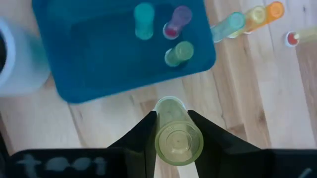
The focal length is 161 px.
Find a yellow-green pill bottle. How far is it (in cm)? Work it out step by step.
Location: (174, 129)
Opposite edges: (156, 131), (200, 131)
Size in pixels = 200 − 156 = 44 px
Actual size ≈ 2.1 cm
Depth = focal length × actual size / size in pixels = 161 × 2.1 / 44 = 7.7 cm
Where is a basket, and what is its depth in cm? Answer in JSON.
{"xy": [89, 54], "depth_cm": 23.2}
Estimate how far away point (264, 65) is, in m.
0.276
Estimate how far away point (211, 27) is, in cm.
25.9
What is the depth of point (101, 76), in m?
0.235
